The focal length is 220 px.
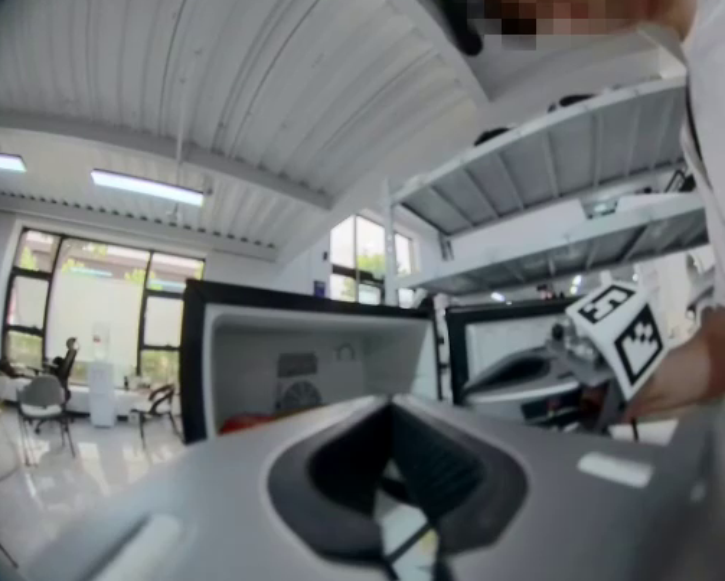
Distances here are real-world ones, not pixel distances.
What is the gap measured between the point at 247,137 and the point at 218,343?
2077 mm

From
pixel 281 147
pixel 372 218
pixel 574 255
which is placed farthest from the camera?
pixel 372 218

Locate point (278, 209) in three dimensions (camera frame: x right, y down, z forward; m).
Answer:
(-1.126, -1.069, 2.748)

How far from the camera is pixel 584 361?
0.120 metres

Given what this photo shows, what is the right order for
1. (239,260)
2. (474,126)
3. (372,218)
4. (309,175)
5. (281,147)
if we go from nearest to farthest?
(474,126)
(281,147)
(309,175)
(239,260)
(372,218)

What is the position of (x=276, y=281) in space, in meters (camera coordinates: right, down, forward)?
(-1.547, -0.153, 3.798)

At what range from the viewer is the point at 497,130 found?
0.841 metres

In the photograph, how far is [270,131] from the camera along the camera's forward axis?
1584mm

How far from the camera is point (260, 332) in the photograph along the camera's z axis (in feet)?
1.241

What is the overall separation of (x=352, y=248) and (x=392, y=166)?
315.6 centimetres

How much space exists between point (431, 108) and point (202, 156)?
6.685 ft

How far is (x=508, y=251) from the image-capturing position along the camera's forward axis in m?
0.576

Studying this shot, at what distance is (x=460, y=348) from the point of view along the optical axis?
0.370 m

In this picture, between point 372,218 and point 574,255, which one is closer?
point 574,255

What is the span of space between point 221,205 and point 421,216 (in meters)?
2.660

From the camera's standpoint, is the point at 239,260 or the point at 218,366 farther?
the point at 239,260

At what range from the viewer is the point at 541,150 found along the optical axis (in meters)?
0.603

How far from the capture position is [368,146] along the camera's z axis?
1798 millimetres

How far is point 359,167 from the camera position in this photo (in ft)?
6.807

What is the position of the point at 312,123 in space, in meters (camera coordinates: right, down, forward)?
(-0.448, -1.385, 1.544)

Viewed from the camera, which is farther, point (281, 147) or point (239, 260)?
point (239, 260)

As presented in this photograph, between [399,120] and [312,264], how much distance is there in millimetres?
3231

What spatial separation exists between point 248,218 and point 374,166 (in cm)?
194.3
